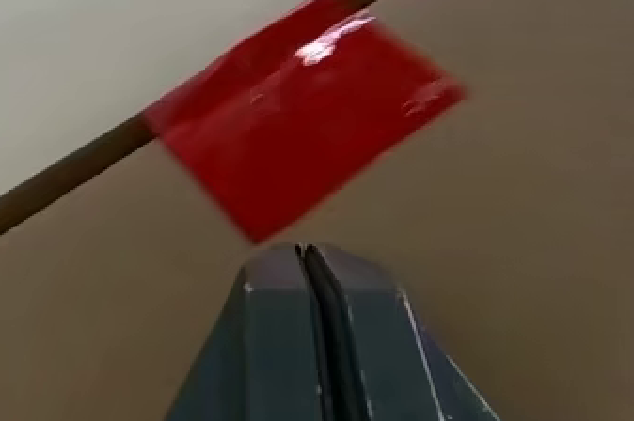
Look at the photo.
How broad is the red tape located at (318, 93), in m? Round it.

0.04 metres

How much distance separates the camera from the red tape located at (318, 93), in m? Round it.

0.12 metres

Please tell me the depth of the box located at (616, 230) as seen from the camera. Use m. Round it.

0.10 metres

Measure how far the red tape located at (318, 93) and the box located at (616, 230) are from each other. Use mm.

51 millimetres

